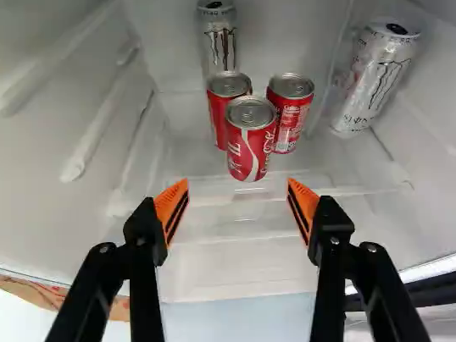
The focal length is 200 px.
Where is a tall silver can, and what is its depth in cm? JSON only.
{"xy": [386, 43], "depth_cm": 21.3}
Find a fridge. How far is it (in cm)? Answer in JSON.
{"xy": [84, 115], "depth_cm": 22.0}
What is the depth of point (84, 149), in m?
0.213
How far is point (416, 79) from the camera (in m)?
0.241
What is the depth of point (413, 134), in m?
0.254
